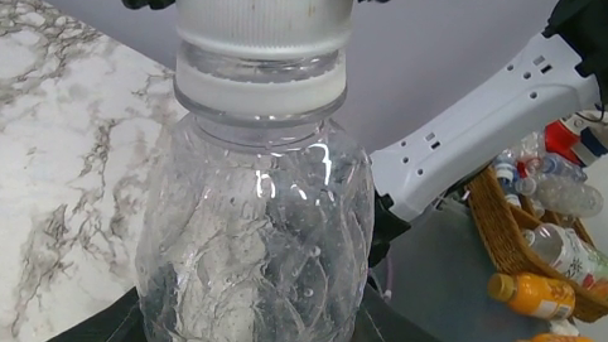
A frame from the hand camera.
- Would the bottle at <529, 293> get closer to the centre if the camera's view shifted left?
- No.
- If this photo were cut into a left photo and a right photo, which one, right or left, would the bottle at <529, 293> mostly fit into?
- Right.
